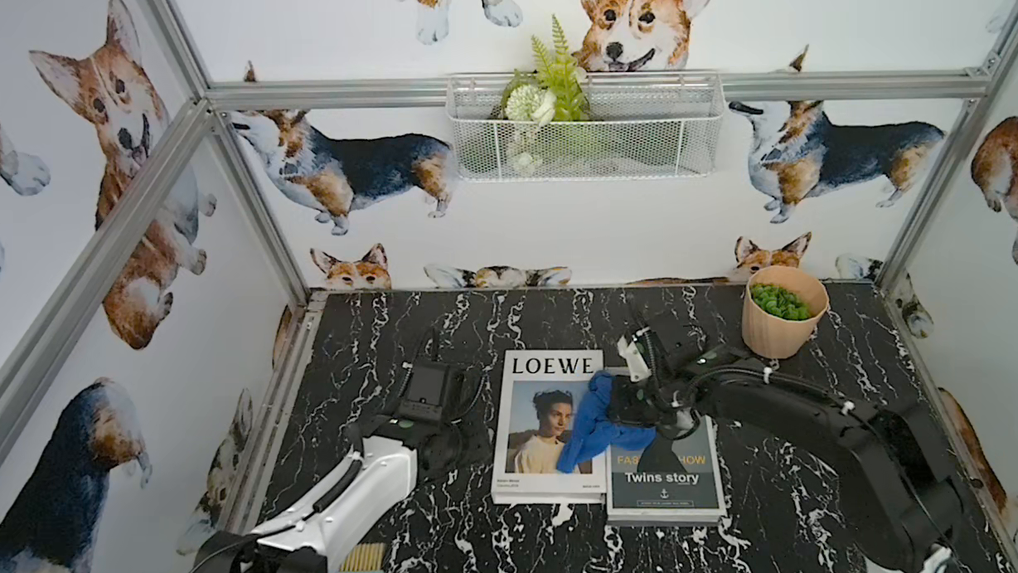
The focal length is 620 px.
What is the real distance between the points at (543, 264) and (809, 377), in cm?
54.8
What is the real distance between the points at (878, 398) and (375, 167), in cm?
95.8
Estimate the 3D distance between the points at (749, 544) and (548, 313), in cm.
55.5
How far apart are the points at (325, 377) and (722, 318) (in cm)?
74.7
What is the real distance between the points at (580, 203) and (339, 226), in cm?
45.4
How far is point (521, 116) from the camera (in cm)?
86.0
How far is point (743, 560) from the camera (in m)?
0.890
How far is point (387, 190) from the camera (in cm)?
109.9
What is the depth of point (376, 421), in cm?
66.1
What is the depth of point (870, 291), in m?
1.243
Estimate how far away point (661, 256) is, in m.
1.245
